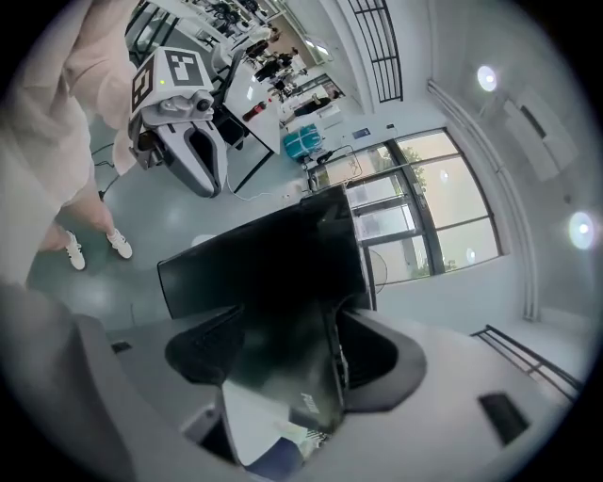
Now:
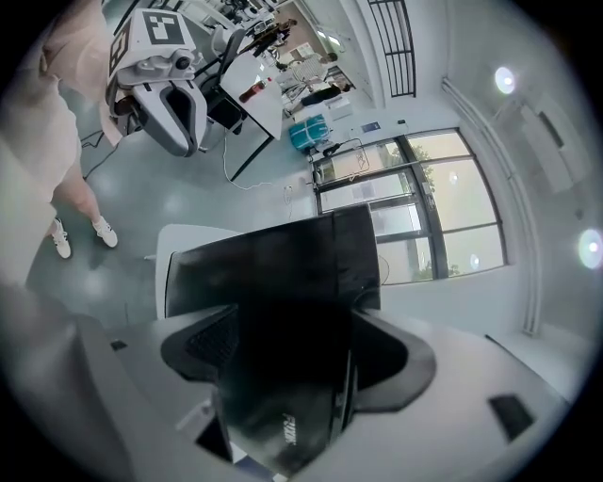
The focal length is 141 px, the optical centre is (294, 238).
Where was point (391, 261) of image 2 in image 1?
[388, 261]
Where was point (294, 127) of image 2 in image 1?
[288, 137]
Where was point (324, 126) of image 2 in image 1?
[317, 135]
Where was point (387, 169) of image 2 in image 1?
[379, 173]
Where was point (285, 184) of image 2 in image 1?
[283, 193]
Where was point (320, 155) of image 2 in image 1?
[314, 163]
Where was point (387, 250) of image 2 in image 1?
[384, 251]
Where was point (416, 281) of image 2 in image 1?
[414, 279]
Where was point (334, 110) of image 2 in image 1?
[326, 119]
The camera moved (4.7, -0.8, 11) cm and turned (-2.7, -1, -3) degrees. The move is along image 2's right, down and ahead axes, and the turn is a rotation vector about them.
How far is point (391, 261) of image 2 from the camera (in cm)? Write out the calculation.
Same point in image 1: (388, 261)
Lens distortion: too large to triangulate
Depth by eye: about 259.1 cm
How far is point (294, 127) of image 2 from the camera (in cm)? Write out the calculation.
Same point in image 1: (288, 137)
Lens distortion: too large to triangulate
Depth by eye: about 297.6 cm
